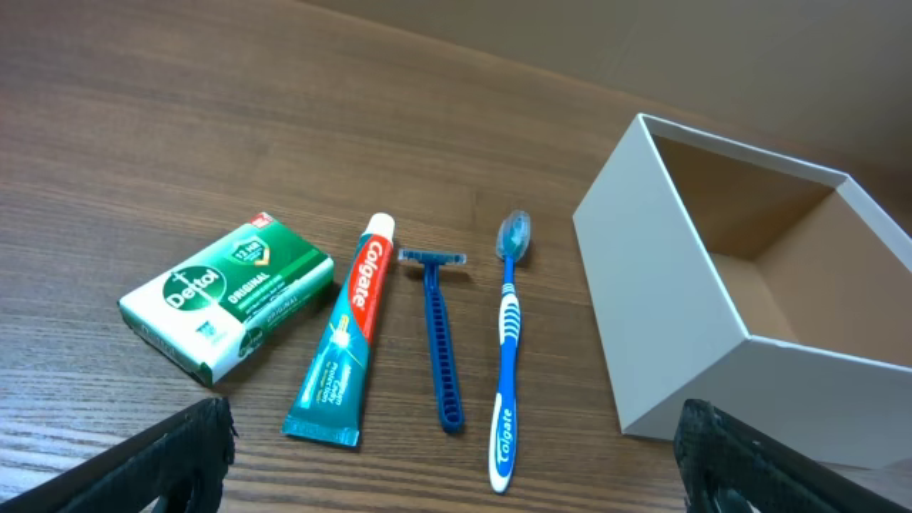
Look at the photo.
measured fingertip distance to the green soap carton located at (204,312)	16.6 centimeters
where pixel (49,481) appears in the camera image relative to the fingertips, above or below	below
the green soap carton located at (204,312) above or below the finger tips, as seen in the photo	above
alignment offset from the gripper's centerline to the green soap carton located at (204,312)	left: 11.7 centimeters, down: 4.5 centimeters
